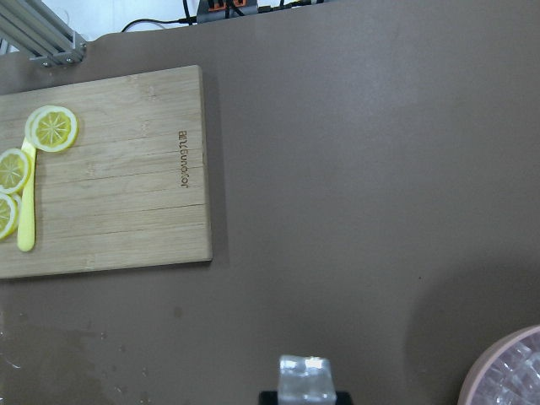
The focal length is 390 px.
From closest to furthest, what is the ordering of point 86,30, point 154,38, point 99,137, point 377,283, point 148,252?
point 377,283
point 148,252
point 99,137
point 154,38
point 86,30

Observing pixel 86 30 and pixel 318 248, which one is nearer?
pixel 318 248

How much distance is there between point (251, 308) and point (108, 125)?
0.28m

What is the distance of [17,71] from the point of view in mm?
532

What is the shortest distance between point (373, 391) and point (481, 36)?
0.41m

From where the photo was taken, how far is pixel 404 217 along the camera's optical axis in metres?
0.43

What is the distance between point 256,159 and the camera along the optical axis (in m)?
0.46

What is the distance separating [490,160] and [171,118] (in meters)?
0.37

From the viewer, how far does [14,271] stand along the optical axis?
468mm

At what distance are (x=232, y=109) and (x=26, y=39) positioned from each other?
259 mm

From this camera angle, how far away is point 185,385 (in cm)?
43.2

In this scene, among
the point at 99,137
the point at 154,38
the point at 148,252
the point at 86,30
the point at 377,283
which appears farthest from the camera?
the point at 86,30

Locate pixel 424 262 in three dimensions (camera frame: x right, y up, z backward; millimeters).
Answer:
(164, -66, -417)

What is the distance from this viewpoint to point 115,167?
47.1 centimetres

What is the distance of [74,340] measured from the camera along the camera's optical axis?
0.46m

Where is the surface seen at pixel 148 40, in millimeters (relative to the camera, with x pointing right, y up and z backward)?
(-162, 212, -513)

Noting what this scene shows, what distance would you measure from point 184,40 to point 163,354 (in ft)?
1.27

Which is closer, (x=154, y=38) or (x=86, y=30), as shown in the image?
(x=154, y=38)

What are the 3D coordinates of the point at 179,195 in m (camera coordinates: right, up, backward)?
(-0.107, 0.007, -0.454)

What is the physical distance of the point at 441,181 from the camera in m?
0.43

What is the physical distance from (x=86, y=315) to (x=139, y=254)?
101 millimetres

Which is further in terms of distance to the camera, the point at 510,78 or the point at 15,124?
the point at 15,124

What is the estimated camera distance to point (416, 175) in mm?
434
